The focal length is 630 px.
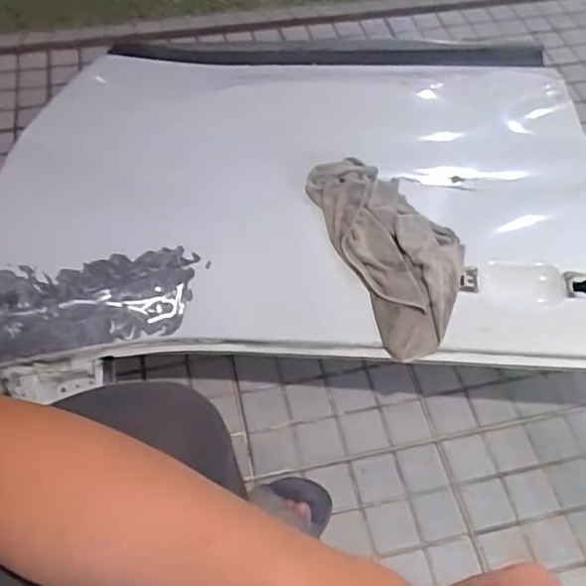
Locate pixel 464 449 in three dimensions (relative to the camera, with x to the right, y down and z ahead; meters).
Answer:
(0.284, 0.259, 1.035)

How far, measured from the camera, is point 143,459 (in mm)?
357

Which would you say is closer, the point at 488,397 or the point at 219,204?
the point at 488,397

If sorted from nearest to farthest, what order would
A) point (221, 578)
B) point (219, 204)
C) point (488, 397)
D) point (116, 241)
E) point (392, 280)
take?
point (221, 578)
point (392, 280)
point (488, 397)
point (219, 204)
point (116, 241)

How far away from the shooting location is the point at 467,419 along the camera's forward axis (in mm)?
1073

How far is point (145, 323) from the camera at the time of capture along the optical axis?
1039 millimetres

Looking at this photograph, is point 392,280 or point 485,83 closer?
point 392,280

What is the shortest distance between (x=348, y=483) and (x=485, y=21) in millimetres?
1503

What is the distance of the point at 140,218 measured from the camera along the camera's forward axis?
1.319 m

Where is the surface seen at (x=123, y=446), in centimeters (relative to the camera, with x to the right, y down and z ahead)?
(-9.7, 8.8, 36.0)

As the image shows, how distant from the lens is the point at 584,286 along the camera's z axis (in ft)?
3.159

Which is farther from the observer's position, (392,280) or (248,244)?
(248,244)

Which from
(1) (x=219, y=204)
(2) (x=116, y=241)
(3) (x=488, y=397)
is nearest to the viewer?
(3) (x=488, y=397)

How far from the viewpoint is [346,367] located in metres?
1.126

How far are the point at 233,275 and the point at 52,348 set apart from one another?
0.314m

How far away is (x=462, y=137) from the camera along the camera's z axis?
54.87 inches

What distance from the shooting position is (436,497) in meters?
0.988

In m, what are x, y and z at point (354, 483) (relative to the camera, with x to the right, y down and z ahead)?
(0.099, 0.307, 1.009)

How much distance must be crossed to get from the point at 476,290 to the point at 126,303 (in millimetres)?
565

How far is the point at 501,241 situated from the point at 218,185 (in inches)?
21.89

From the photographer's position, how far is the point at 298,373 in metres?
1.111

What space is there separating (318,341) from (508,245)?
1.478 ft

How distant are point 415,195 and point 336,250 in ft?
0.827
